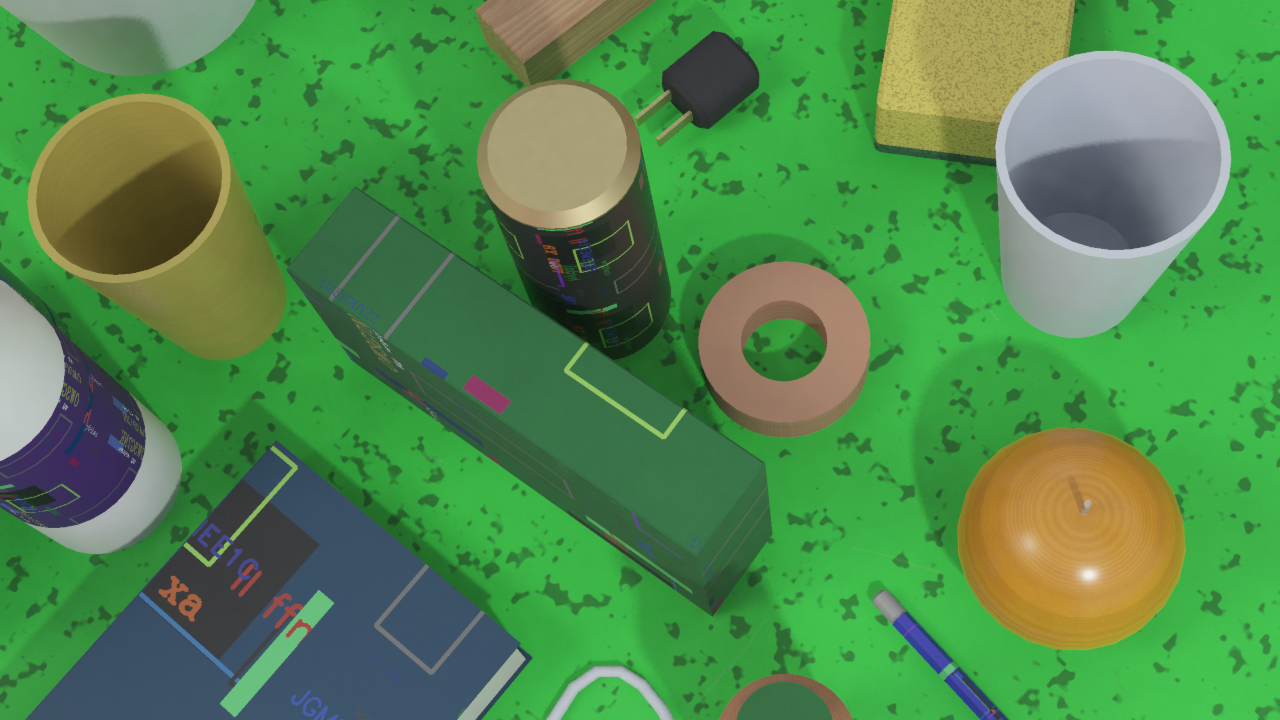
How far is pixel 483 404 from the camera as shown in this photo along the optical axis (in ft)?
1.942

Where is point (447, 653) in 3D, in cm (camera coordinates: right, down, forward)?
(-6.7, 10.3, 63.2)

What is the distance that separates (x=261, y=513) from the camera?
2.151 ft

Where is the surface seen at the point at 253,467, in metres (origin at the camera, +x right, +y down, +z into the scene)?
(-0.142, 0.039, 0.663)

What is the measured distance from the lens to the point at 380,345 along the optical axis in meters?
0.622

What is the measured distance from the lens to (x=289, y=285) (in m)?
0.717

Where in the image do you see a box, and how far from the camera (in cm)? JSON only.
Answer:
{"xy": [538, 400], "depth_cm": 59.1}

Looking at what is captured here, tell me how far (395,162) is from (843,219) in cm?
18.2

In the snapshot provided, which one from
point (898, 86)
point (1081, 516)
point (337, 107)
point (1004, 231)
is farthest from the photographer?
point (337, 107)

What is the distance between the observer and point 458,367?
597mm

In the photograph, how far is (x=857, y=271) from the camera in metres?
0.697

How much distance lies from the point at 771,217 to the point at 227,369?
0.221 meters

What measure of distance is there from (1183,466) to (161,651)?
374mm

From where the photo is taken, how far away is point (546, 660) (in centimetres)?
65.7

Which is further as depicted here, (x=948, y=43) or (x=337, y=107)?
(x=337, y=107)

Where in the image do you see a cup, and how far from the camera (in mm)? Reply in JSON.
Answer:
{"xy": [1102, 186], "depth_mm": 671}

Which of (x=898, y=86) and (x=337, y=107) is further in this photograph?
(x=337, y=107)

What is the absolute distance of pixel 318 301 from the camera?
0.629m

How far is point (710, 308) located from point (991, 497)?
134 mm
